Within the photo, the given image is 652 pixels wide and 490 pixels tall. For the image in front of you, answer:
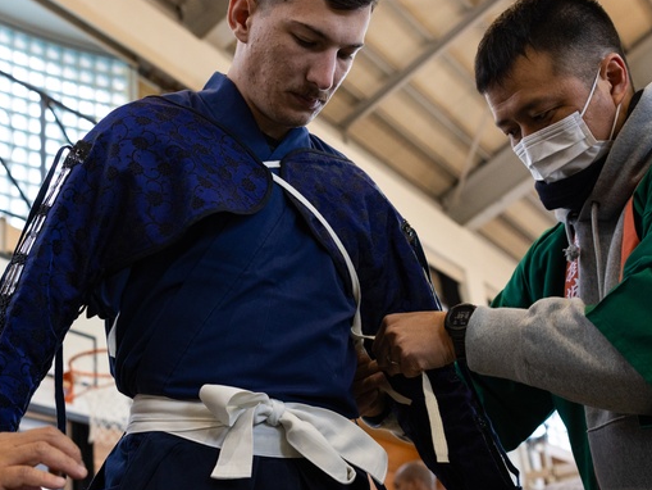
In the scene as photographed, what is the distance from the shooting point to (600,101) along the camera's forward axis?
6.21 feet

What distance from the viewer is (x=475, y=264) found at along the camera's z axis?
11593 millimetres

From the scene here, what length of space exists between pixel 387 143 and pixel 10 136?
15.4 ft

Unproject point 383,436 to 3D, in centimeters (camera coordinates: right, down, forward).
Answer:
(53, 178, 929)

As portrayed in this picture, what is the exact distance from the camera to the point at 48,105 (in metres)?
6.63

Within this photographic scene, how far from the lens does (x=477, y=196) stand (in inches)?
447

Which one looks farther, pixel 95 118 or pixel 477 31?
pixel 477 31

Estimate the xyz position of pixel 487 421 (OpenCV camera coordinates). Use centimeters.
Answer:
(27, 30, 171)

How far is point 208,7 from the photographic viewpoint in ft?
26.7

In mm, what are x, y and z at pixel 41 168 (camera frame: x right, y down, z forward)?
(-1918, -518, 6631)

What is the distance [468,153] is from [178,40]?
440 centimetres

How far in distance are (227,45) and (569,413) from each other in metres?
6.91

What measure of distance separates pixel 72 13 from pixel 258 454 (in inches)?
245

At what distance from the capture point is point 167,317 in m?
1.35

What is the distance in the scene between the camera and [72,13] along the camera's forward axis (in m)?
6.96

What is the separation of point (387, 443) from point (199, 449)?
8622 millimetres

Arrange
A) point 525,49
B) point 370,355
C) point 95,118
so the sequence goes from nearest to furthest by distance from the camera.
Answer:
point 370,355
point 525,49
point 95,118

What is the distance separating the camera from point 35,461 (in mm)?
1134

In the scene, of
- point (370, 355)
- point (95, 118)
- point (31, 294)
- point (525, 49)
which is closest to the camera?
point (31, 294)

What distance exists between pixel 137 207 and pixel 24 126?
5.92m

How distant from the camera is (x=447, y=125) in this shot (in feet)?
35.3

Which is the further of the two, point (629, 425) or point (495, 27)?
point (495, 27)

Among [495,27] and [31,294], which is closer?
[31,294]
